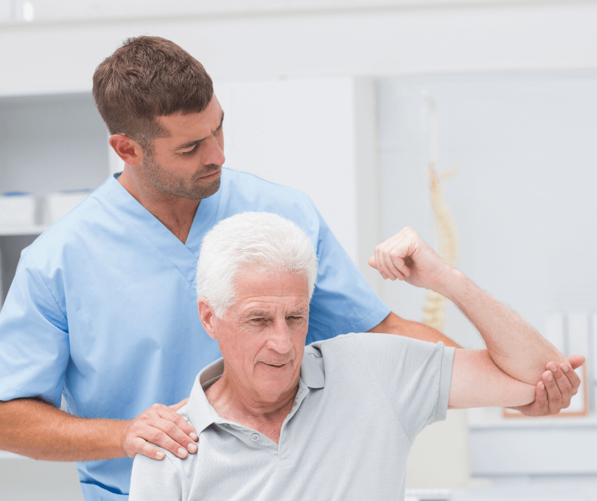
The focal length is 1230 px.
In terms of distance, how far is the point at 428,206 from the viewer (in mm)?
5074

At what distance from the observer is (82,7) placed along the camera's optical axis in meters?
4.96

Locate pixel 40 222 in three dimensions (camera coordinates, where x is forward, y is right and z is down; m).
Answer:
(4.62, -0.97, -0.10)

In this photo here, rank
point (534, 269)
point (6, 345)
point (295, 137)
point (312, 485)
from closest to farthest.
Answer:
point (312, 485), point (6, 345), point (295, 137), point (534, 269)

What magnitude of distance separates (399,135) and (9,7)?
1678 mm

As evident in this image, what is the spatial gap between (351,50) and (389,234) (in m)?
0.80

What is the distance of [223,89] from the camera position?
4270 mm

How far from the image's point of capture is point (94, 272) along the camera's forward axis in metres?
2.62

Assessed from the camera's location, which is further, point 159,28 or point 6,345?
point 159,28

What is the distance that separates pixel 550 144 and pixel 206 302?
311 cm

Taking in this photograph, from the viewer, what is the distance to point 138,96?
7.77 feet

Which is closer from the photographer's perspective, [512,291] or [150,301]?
[150,301]

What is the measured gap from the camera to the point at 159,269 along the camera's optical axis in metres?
2.68

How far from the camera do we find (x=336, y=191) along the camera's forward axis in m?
4.19

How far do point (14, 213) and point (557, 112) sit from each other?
2.20 metres

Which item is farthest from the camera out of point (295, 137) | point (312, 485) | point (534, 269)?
point (534, 269)

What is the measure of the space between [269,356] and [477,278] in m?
3.14

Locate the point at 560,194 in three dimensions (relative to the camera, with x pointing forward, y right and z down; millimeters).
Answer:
(5020, 1071, -227)

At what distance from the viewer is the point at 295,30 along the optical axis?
4805mm

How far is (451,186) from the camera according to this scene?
511 centimetres

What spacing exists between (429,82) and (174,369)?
2.49 meters

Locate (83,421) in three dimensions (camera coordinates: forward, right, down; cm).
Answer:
(245, -43, 34)

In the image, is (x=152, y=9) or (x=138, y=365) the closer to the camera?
(x=138, y=365)
